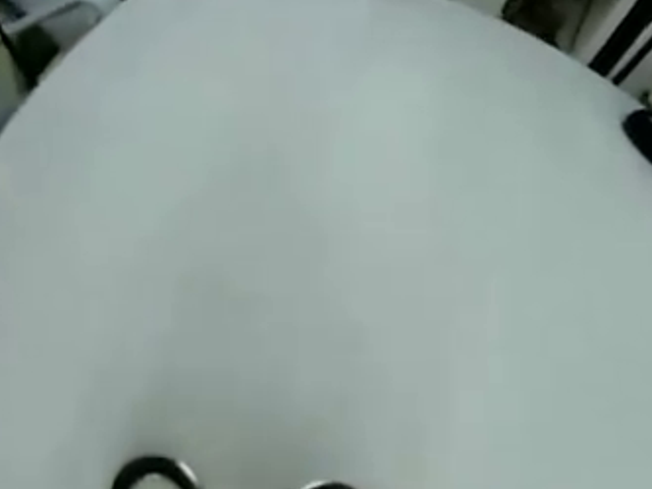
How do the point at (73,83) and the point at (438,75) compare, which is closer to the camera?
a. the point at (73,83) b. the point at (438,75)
a
